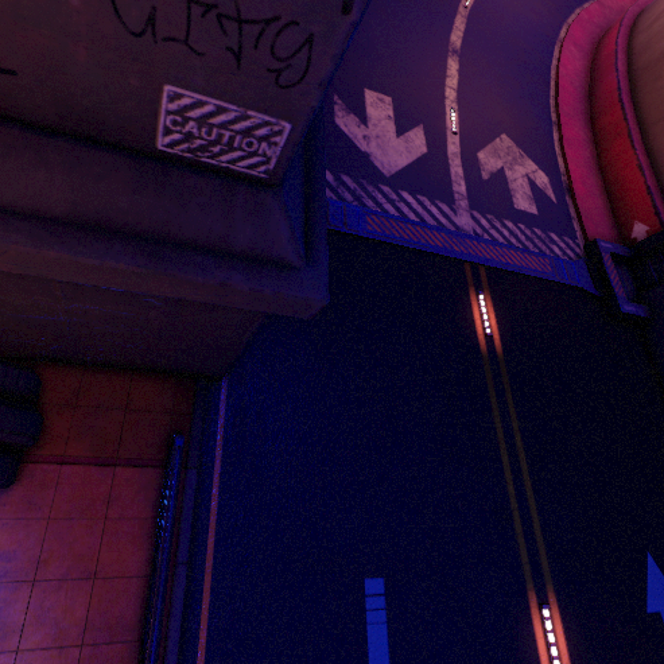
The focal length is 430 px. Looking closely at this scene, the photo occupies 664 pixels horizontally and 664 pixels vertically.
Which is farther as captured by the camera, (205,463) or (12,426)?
(205,463)

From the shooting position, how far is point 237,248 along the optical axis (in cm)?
376

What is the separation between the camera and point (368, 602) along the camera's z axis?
291 inches

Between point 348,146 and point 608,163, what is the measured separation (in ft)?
35.0

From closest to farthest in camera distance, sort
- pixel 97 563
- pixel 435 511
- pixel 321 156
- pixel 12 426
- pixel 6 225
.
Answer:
1. pixel 6 225
2. pixel 321 156
3. pixel 12 426
4. pixel 97 563
5. pixel 435 511

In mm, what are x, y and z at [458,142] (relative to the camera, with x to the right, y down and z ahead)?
(3934, -6003, 13355)

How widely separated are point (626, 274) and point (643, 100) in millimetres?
7461

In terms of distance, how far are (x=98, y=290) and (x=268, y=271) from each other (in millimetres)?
1896

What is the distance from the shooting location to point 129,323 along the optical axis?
513cm

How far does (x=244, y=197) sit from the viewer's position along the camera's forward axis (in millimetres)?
3572

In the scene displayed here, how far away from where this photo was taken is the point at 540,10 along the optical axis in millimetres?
20435

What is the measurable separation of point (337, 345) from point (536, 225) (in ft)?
27.5

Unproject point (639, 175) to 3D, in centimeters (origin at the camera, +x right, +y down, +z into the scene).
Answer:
(1012, -525, 1460)

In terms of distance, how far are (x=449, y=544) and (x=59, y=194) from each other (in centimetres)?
830

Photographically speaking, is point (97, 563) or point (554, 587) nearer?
point (97, 563)

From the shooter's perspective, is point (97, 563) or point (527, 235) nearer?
point (97, 563)

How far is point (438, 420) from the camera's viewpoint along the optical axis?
9237 millimetres

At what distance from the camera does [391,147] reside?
39.1ft

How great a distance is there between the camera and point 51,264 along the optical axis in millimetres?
3313

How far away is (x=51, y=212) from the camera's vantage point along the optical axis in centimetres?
318

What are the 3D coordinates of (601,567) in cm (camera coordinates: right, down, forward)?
(545, 475, 962)

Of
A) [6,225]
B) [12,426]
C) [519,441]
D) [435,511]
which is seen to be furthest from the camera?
[519,441]

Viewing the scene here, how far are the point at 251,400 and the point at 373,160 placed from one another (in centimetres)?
738
